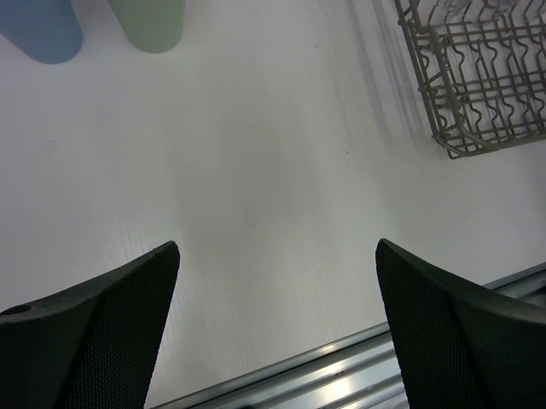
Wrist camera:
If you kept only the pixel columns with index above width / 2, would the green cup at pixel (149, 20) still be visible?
no

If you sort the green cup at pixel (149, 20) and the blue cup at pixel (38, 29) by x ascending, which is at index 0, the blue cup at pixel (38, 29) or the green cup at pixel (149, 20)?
the blue cup

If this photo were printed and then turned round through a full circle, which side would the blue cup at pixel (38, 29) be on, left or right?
left

